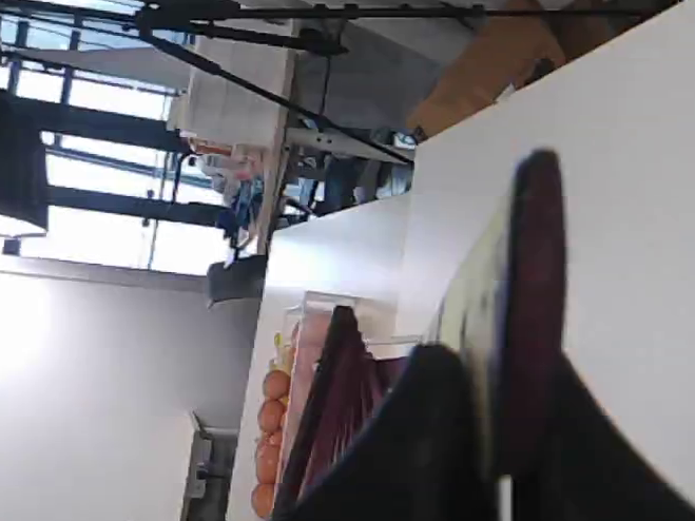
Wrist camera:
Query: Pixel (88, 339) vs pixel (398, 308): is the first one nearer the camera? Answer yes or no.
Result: no
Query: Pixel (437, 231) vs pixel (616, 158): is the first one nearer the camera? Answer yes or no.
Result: no
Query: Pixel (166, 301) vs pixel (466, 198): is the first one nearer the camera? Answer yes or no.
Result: no
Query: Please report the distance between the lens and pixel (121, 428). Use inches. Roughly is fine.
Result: about 108 inches
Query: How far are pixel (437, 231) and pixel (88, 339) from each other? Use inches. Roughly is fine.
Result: about 79 inches
